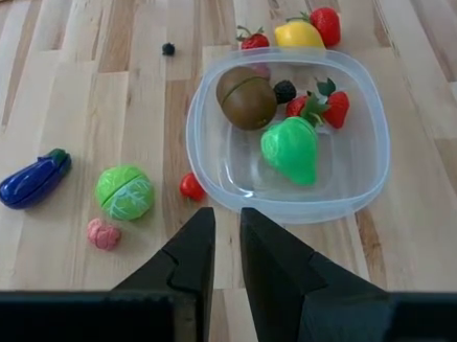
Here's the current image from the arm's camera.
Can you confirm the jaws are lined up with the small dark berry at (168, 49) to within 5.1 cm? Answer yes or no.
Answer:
No.
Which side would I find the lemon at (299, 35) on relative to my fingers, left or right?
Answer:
Hmm, right.
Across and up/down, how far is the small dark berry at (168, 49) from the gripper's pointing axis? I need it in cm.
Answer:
It's 5.1 cm left and 4.8 cm up in the gripper's frame.
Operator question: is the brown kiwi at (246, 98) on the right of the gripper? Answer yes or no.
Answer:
Yes.
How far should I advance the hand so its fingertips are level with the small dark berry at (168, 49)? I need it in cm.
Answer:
About 32.3 cm.
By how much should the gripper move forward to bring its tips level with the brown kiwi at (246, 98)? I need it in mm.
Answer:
230 mm forward.
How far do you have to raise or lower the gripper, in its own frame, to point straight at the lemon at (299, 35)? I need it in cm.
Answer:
The TCP, moving up or down in the gripper's frame to center on the lemon at (299, 35), needs to go 6.4 cm up.
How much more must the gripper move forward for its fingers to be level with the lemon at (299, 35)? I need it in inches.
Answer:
11.7 in in the pointing direction.
